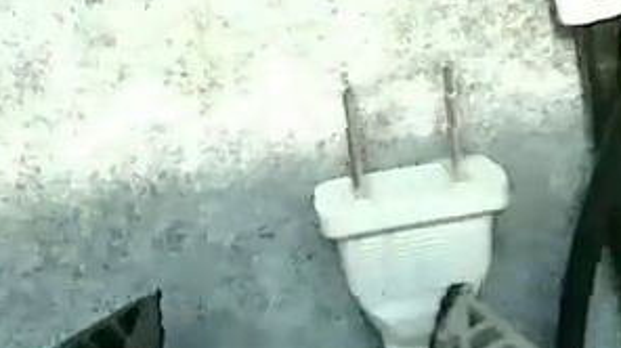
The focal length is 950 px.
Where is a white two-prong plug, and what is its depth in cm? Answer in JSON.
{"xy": [412, 227], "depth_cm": 11.9}
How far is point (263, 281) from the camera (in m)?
0.13
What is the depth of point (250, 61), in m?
0.12
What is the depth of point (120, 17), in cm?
12.2
